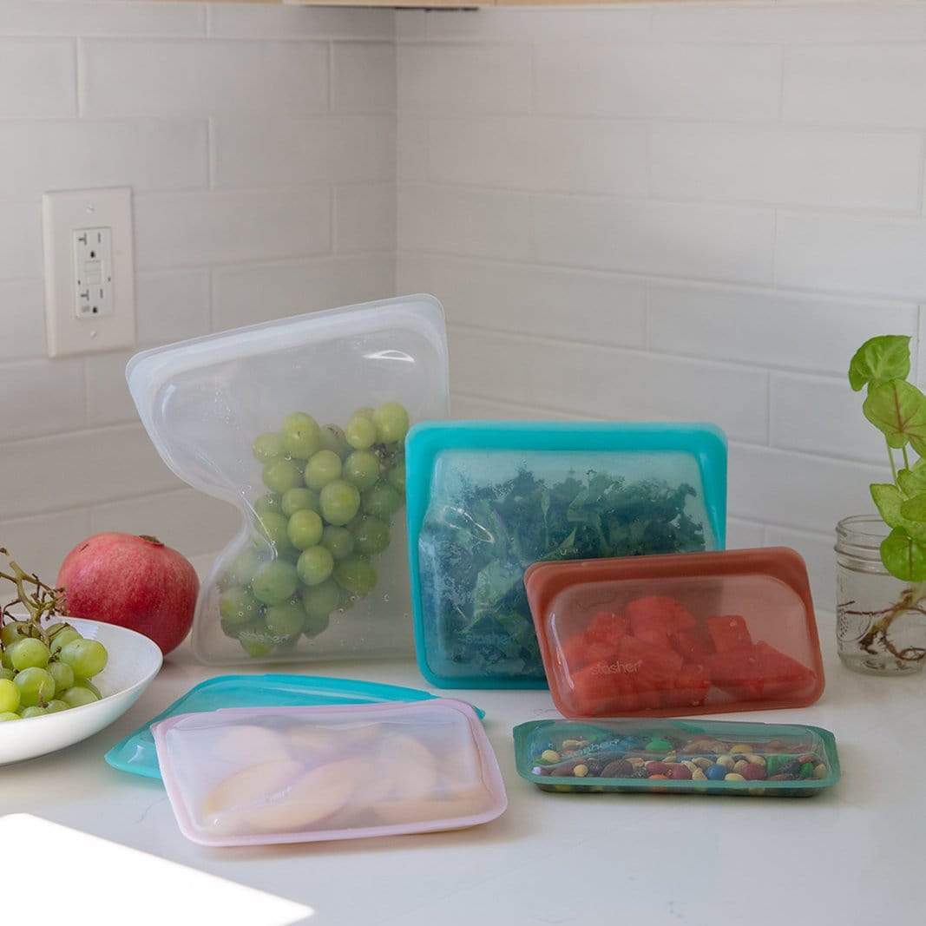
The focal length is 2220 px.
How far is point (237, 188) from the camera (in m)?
1.82
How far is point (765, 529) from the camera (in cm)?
172.7
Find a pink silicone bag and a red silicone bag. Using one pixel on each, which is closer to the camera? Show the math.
Pink silicone bag: at (327, 771), depth: about 128.2 cm
Red silicone bag: at (677, 633), depth: about 142.0 cm
Comparison: 128.2 < 142.0
Closer to the camera: pink silicone bag
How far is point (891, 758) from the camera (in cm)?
137.5
